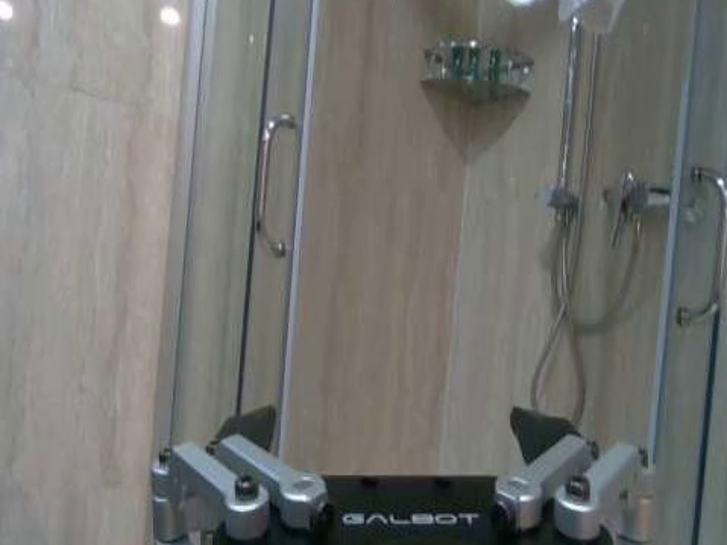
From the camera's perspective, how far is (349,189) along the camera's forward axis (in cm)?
126.8

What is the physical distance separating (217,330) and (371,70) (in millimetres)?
623

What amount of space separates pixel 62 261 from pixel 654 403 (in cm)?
100.2

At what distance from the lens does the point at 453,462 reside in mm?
1362

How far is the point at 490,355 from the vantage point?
4.371 feet

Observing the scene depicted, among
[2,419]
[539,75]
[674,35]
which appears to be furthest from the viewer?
[539,75]

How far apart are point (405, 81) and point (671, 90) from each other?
62.9 cm

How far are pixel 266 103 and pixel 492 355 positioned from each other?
0.853 m

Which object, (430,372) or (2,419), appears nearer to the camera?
(2,419)

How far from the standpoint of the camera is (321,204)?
122.5cm

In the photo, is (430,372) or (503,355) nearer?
(503,355)

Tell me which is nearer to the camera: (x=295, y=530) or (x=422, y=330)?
(x=295, y=530)

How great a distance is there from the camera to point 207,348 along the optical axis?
1.087 metres

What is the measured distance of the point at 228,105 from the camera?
107.5 centimetres

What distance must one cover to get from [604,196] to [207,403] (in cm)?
95.6

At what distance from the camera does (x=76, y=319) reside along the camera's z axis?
962 mm

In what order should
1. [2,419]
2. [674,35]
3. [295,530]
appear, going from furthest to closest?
[674,35] > [2,419] > [295,530]

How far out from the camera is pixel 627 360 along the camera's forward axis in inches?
41.34

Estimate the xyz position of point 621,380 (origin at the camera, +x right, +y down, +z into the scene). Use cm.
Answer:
(55.7, 17.4, 105.8)

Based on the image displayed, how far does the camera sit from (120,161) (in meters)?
0.981

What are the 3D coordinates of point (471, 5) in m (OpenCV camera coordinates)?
(0.320, -0.597, 1.443)

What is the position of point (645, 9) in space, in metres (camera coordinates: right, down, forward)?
(0.620, -0.433, 1.059)

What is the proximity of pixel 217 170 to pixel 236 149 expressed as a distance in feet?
0.195
